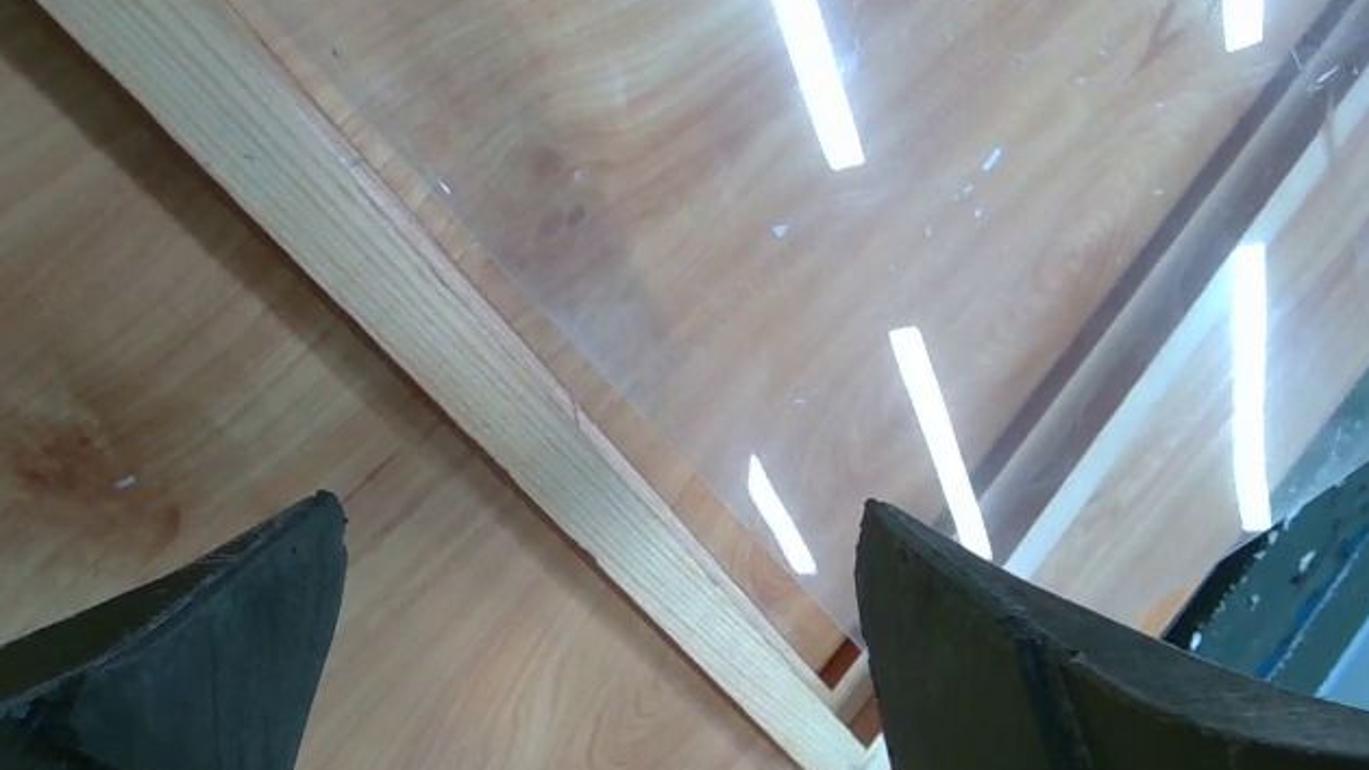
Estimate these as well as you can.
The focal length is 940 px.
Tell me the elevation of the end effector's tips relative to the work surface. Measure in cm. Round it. ~4 cm
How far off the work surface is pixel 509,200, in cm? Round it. ~0 cm
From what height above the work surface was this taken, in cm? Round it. ~16 cm
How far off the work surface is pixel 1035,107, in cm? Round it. ~0 cm
